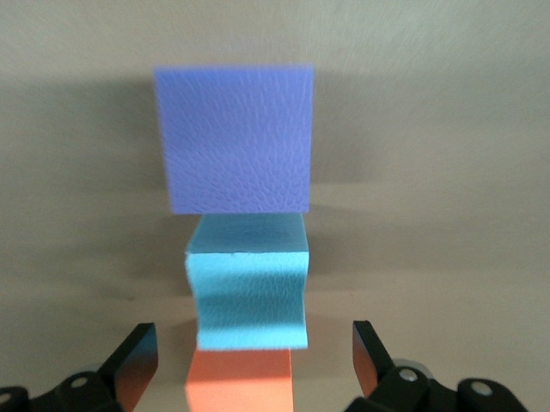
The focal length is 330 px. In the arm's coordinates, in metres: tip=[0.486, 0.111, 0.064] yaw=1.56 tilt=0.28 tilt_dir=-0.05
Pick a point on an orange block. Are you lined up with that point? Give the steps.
Orange block: at (239, 381)
Where the gripper would land: (255, 328)
Gap right in the image ~ -0.012 m
Gap up in the image ~ -0.051 m
Image right, in the arm's axes = (cos(yaw), sin(yaw)) = (cos(1.56), sin(1.56)) = (0.011, 1.000)
Image up, in the arm's axes = (-sin(yaw), cos(yaw)) = (-1.000, 0.011)
Move = gap right * image right + gap up * image up = -0.012 * (0.011, 1.000) + (-0.051) * (-1.000, 0.011) = (0.051, -0.013) m
Goal = tip + move = (0.486, 0.111) + (0.051, -0.013) = (0.537, 0.098) m
Distance to move = sqrt(0.051**2 + (-0.013)**2) = 0.053 m
Lined up (within 0.02 m)? 0.053 >= 0.02, so no
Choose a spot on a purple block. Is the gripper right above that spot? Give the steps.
Purple block: at (235, 124)
Where the gripper would land: (255, 328)
Gap right in the image ~ -0.005 m
Gap up in the image ~ 0.099 m
Image right, in the arm's axes = (cos(yaw), sin(yaw)) = (cos(1.56), sin(1.56)) = (0.011, 1.000)
Image up, in the arm's axes = (-sin(yaw), cos(yaw)) = (-1.000, 0.011)
Move = gap right * image right + gap up * image up = -0.005 * (0.011, 1.000) + 0.099 * (-1.000, 0.011) = (-0.099, -0.004) m
Goal = tip + move = (0.486, 0.111) + (-0.099, -0.004) = (0.387, 0.107) m
Distance to move = sqrt((-0.099)**2 + (-0.004)**2) = 0.099 m
Lined up (within 0.02 m)? 0.099 >= 0.02, so no
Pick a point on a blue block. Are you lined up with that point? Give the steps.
Blue block: at (247, 261)
Where the gripper would land: (255, 328)
Gap right in the image ~ -0.002 m
Gap up in the image ~ 0.041 m
Image right, in the arm's axes = (cos(yaw), sin(yaw)) = (cos(1.56), sin(1.56)) = (0.011, 1.000)
Image up, in the arm's axes = (-sin(yaw), cos(yaw)) = (-1.000, 0.011)
Move = gap right * image right + gap up * image up = -0.002 * (0.011, 1.000) + 0.041 * (-1.000, 0.011) = (-0.041, -0.002) m
Goal = tip + move = (0.486, 0.111) + (-0.041, -0.002) = (0.445, 0.109) m
Distance to move = sqrt((-0.041)**2 + (-0.002)**2) = 0.041 m
Lined up (within 0.02 m)? 0.041 >= 0.02, so no
